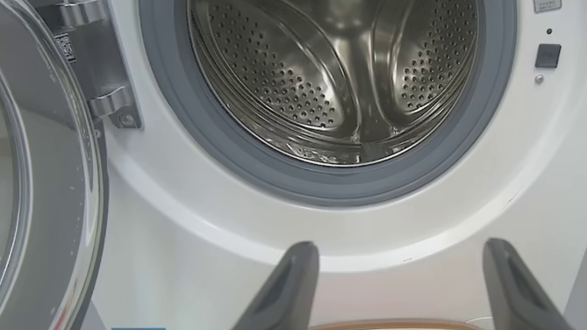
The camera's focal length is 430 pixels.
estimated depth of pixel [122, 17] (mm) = 436
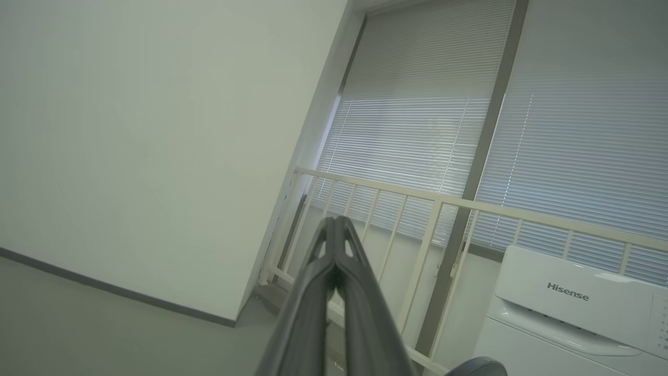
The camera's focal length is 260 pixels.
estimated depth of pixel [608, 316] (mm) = 359
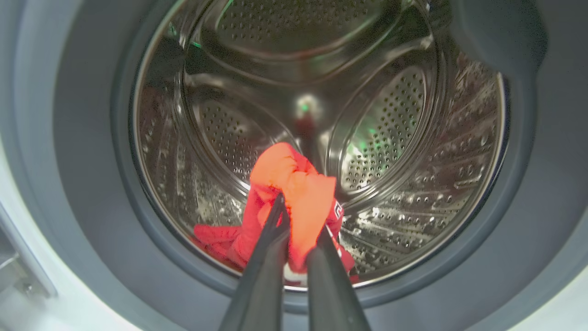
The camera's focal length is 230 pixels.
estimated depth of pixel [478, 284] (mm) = 158
